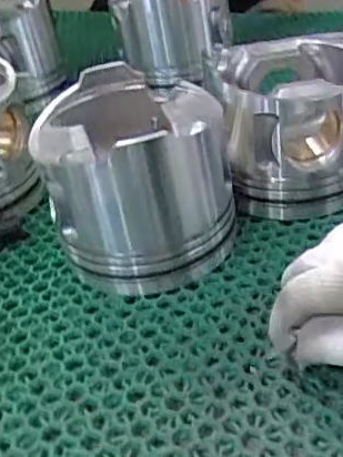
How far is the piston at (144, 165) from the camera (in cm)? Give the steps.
Edge pixels: (125, 63), (126, 296)
True size ≈ 14.3 cm
Apparent size = sqrt((126 - 125)^2 + (296 - 63)^2) = 233 px
Focal length ≈ 630 px
Distance from the camera = focal length * true size / apparent size = 630 * 14.3 / 233 = 38.7 cm
